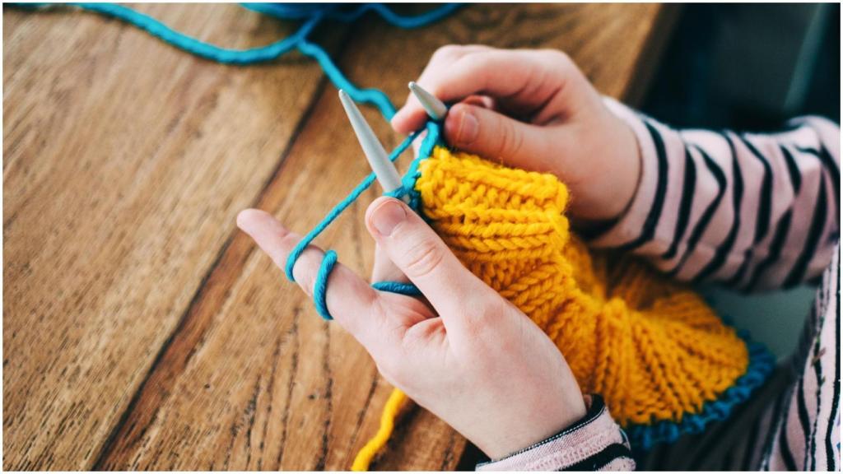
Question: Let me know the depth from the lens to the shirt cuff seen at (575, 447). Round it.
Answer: 33cm.

